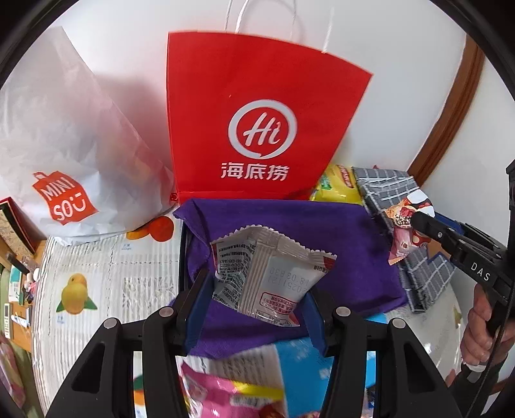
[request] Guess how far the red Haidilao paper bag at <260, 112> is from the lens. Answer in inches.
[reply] Around 8 in.
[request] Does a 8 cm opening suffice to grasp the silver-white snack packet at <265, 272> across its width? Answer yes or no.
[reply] yes
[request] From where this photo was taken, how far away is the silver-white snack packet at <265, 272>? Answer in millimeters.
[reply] Maybe 97 mm.
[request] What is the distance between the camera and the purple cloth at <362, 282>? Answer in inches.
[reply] Maybe 11 in.
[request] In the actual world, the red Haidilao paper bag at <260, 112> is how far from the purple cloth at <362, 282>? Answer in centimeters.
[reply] Estimated: 29 cm.
